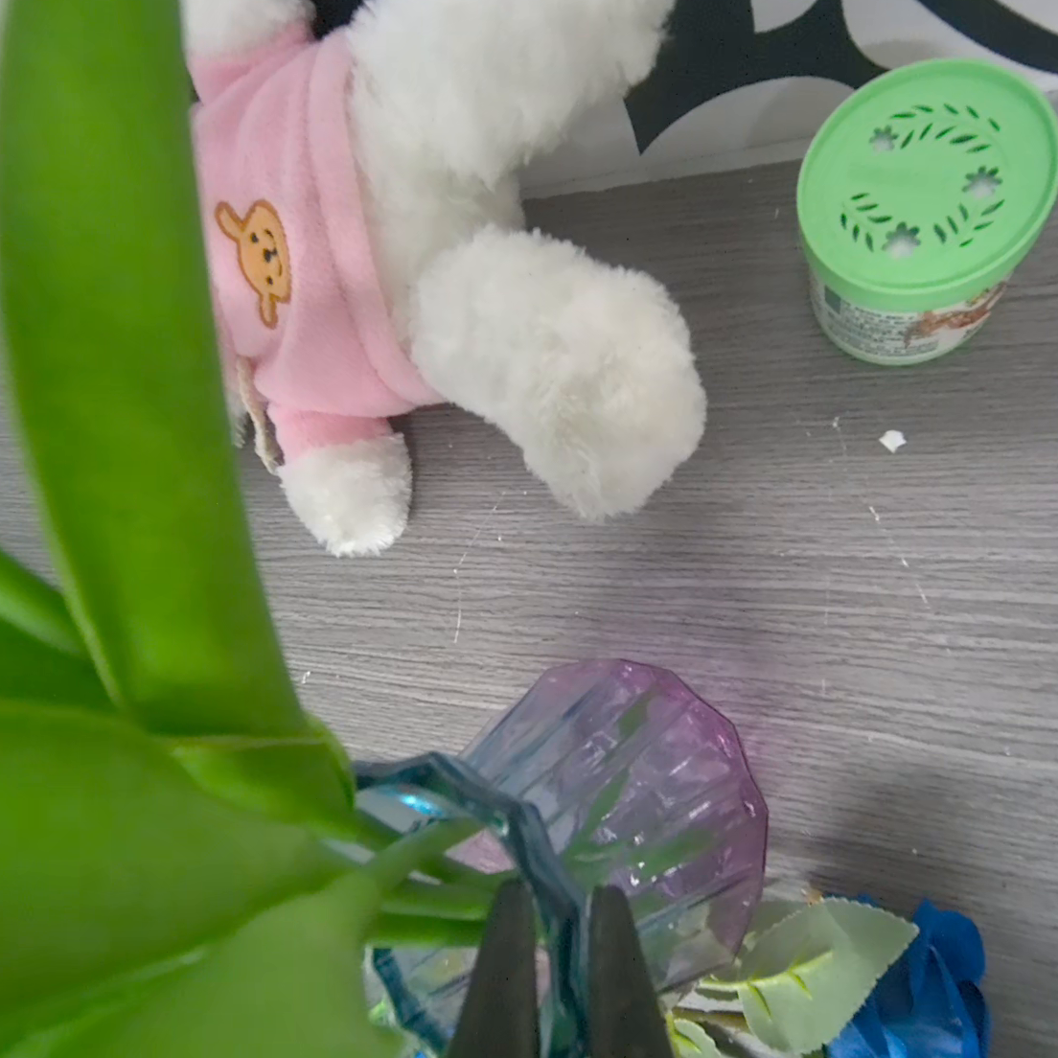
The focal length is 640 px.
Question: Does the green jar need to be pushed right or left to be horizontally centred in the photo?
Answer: left

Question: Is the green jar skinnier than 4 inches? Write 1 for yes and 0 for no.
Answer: 1

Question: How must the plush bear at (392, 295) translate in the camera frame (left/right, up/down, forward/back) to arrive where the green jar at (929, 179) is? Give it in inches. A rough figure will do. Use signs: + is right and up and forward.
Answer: (+6, +1, -1)

